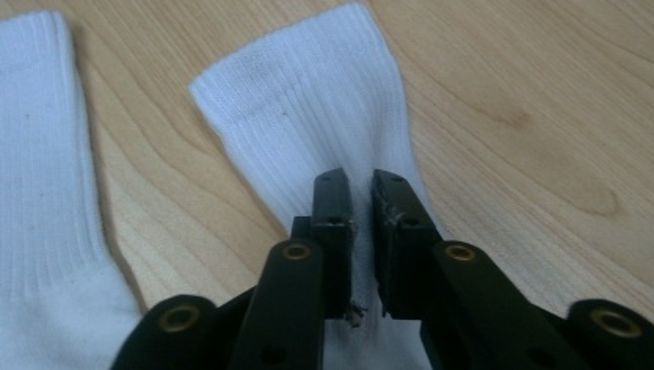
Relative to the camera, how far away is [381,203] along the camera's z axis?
0.280 feet

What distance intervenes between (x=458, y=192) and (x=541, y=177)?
3.0cm

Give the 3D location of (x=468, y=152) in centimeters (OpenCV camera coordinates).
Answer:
(5.0, -1.1, 12.1)

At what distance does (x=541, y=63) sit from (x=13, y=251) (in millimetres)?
195

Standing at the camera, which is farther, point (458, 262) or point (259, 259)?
point (259, 259)

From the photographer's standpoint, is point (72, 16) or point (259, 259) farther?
point (72, 16)

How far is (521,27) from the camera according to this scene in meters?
0.135

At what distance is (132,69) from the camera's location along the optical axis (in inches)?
5.00

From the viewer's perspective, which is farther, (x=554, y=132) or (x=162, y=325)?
(x=554, y=132)

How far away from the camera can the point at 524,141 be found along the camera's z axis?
0.123 m

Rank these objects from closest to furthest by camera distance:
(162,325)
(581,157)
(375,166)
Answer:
1. (162,325)
2. (375,166)
3. (581,157)

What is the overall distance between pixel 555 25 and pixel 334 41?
9.4cm

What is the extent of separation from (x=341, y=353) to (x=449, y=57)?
0.111 meters

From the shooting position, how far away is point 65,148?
11.4 centimetres

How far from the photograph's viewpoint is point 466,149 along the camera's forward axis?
0.398 ft

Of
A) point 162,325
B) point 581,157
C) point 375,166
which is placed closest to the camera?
point 162,325

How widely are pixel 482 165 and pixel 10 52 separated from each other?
0.173m

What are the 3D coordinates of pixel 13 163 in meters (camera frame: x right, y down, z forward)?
(-0.105, -0.007, 0.113)

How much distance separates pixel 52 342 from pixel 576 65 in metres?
0.201

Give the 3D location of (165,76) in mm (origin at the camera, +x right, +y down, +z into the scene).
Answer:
(-61, -41, 127)

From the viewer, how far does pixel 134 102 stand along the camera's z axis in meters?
0.124

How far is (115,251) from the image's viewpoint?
11.0 centimetres

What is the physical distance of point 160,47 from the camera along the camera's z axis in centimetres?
13.0
